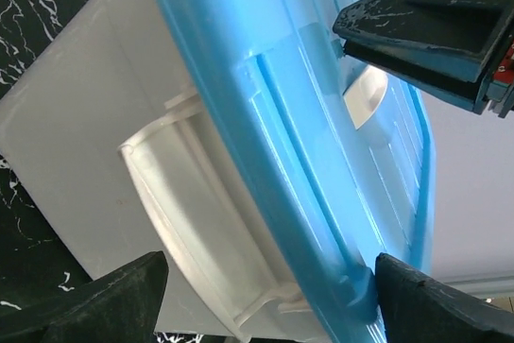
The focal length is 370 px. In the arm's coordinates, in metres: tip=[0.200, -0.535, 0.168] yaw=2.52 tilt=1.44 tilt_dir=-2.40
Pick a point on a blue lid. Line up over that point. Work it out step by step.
Blue lid: pixel (343, 193)
Where the gripper would land: (267, 262)
Gap right in the image: about 0.007 m
Gap up in the image: about 0.026 m
Image right, in the arm's axes = (cos(yaw), sin(yaw)) = (cos(2.52), sin(2.52)) = (-0.813, 0.582)
Image up, in the arm's axes = (-sin(yaw), cos(yaw)) = (-0.582, -0.813)
Move = gap right * image right + gap up * image up = 0.007 * (-0.813, 0.582) + 0.026 * (-0.582, -0.813) = (-0.021, -0.017) m
Target = tip + move = (0.200, -0.535) + (-0.021, -0.017) = (0.179, -0.552) m
Distance to move = sqrt((-0.021)^2 + (-0.017)^2) = 0.027 m
Lined up already (within 0.02 m)? 0.027 >= 0.02, so no
